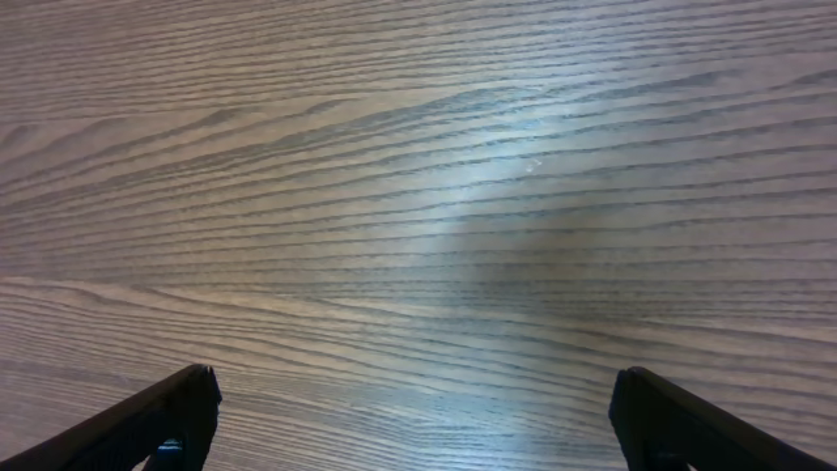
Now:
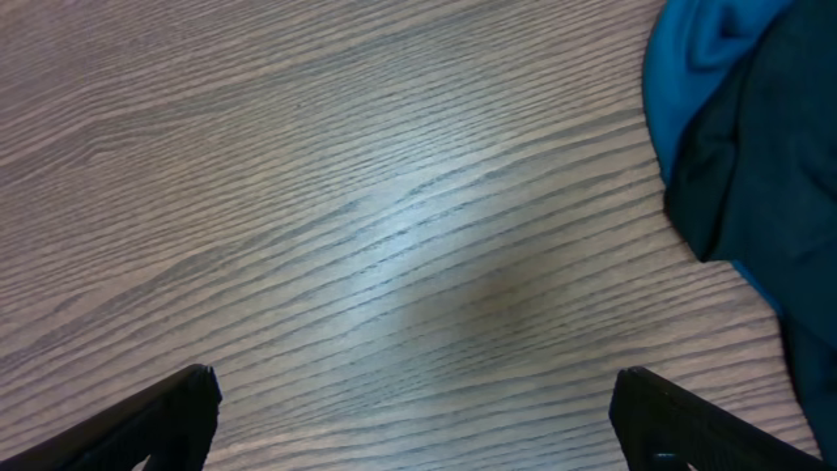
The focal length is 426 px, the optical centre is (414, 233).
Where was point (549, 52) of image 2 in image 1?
out of view
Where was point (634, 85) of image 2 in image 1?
out of view
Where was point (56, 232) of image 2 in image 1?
[329, 23]
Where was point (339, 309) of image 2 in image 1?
[640, 200]
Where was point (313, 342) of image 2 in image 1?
[593, 227]
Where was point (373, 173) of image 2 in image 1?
[756, 42]
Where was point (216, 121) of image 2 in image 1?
out of view
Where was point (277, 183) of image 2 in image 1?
[617, 26]
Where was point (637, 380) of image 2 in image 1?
on the gripper
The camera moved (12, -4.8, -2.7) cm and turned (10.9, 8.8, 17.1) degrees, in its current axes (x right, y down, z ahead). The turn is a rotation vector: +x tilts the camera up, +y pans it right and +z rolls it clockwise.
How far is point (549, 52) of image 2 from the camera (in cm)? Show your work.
Same point in image 1: out of view, so can't triangulate
Depth: about 24.0 cm
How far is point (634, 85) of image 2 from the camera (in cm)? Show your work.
Same point in image 1: out of view, so can't triangulate
Depth: about 23.5 cm
